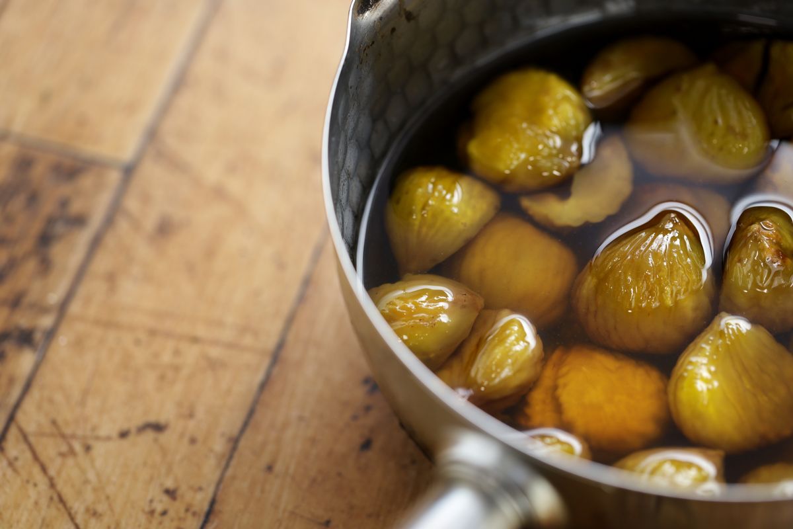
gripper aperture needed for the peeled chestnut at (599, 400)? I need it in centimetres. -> It measures about 3.0 cm.
